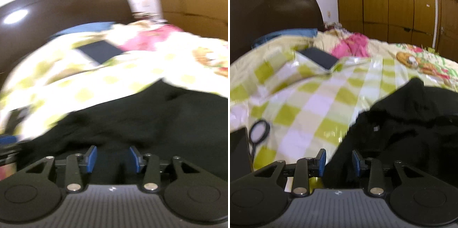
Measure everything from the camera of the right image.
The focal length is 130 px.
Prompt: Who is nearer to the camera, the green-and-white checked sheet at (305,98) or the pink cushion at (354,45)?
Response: the green-and-white checked sheet

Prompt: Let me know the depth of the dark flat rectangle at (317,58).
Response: 51.6 cm

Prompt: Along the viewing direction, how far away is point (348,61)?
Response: 54.2 cm

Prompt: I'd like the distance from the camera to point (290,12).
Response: 67.9 cm

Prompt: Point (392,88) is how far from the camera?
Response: 39.7 cm

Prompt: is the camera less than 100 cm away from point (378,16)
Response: no

